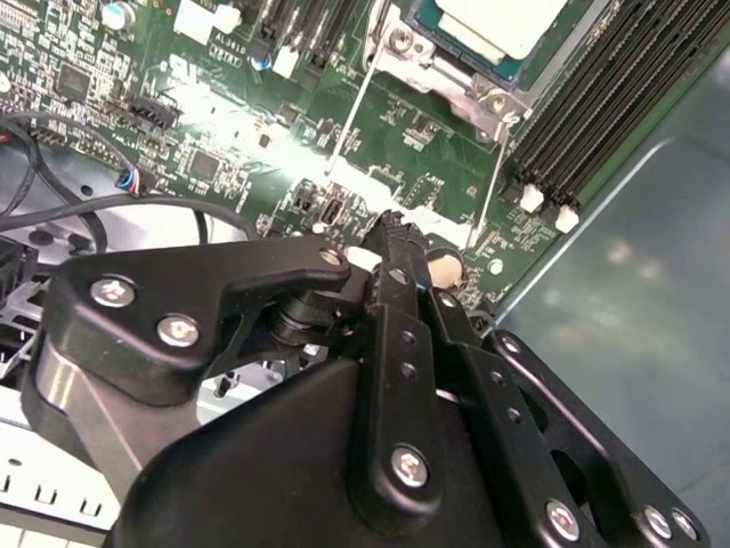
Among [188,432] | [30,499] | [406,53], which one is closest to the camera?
[188,432]

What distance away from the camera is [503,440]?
7.6cm

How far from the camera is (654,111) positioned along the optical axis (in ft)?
0.618

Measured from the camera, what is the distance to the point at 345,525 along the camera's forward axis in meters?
0.057

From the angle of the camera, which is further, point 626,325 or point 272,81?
point 626,325

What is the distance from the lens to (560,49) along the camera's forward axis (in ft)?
0.575

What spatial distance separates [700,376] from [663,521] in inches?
9.03

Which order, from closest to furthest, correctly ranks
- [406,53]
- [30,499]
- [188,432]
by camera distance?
[188,432], [406,53], [30,499]

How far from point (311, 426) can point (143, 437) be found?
0.078 feet

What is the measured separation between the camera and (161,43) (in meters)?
0.175

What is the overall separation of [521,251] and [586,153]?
0.177 feet

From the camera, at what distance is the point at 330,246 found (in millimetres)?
119

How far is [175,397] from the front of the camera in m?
0.068

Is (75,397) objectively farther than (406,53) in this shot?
No

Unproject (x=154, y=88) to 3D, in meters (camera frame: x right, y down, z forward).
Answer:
(-0.085, -0.075, 0.184)

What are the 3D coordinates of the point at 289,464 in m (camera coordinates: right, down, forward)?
(-0.010, 0.026, 0.061)

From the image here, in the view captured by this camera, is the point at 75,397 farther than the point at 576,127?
No

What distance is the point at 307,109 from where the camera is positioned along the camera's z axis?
0.189m

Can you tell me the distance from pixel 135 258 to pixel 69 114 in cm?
15.3

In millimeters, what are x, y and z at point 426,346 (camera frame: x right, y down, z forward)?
(13, 15, 93)

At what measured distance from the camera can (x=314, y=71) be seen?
6.50 inches

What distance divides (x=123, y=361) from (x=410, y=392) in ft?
0.147

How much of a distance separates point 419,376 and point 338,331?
0.037m
